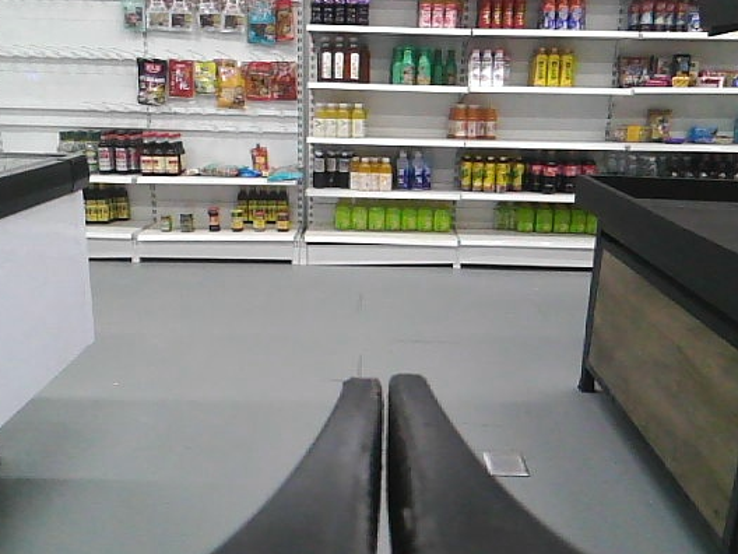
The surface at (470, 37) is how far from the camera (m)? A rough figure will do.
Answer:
3.8
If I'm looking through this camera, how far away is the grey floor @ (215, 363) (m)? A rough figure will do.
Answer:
2.6
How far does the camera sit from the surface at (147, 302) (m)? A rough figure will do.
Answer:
3.2
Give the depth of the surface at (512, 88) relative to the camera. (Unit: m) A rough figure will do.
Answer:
3.7
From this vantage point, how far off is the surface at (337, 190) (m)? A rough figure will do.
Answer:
3.9
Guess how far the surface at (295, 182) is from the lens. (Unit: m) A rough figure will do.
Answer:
3.9
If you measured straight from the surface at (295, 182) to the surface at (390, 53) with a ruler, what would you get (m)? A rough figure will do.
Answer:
0.9
